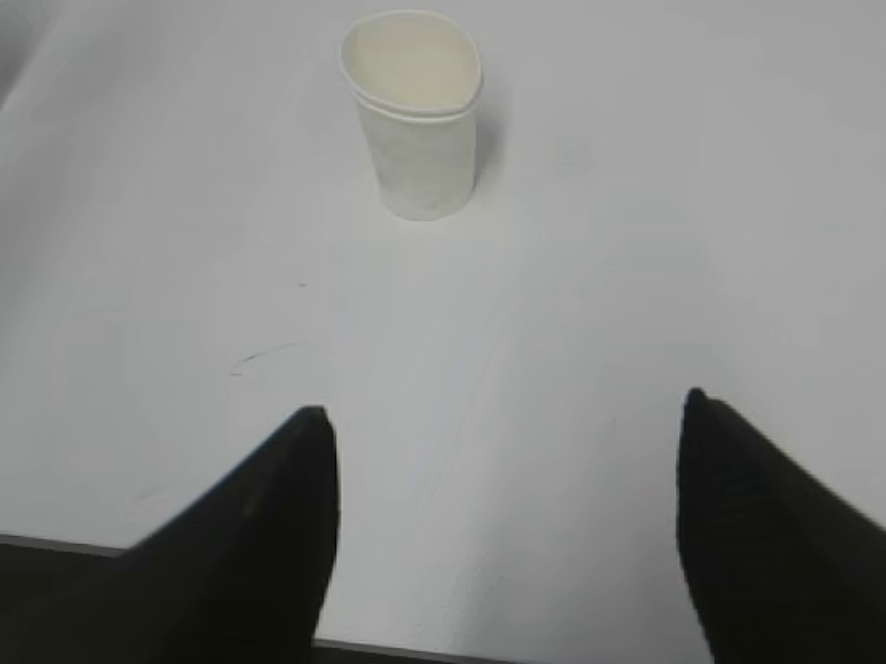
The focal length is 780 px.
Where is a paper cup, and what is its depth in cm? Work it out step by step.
Location: (409, 63)
Edges: (394, 12), (456, 211)
Size in pixels = sqrt((456 - 394)**2 + (211 - 12)**2) = 208 px
Actual size ~ 10.6 cm
Depth = focal length * actual size / size in pixels = 780 * 10.6 / 208 = 39.8 cm
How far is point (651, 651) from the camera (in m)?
0.31
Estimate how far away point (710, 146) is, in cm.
46.7
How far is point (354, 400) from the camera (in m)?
0.37
